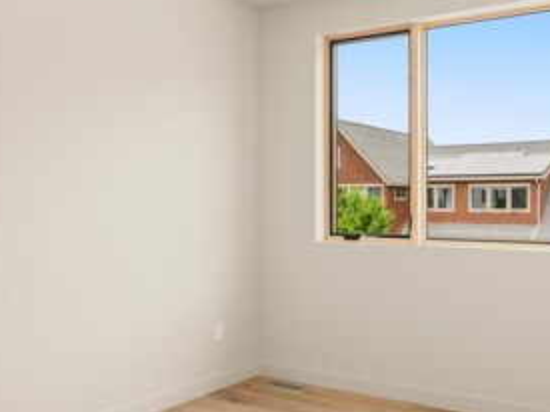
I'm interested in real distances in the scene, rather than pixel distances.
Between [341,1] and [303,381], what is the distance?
8.45ft

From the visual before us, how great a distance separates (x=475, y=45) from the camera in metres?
3.96

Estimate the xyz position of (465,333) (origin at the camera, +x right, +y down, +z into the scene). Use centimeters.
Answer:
(113, 75, 381)

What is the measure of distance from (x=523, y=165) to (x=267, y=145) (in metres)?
1.82

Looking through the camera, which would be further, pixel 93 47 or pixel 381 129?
pixel 381 129

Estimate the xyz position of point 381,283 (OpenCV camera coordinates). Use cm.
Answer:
(69, 49, 419)

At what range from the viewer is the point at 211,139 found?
4431mm

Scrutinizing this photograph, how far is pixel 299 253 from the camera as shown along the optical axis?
180 inches

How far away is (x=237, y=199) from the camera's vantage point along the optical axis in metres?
4.64

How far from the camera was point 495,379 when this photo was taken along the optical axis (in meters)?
3.69

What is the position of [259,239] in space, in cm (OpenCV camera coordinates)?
(-10, 24, 480)

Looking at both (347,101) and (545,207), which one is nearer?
(545,207)

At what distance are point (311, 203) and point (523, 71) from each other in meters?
1.63

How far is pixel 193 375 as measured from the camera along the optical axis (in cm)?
432

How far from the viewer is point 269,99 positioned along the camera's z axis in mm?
4746

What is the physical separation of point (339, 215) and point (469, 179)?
0.98m

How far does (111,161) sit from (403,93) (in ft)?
6.07

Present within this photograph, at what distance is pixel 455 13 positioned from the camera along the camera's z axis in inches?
153

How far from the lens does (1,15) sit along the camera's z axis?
3.29 meters

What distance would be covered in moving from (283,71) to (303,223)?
108 cm
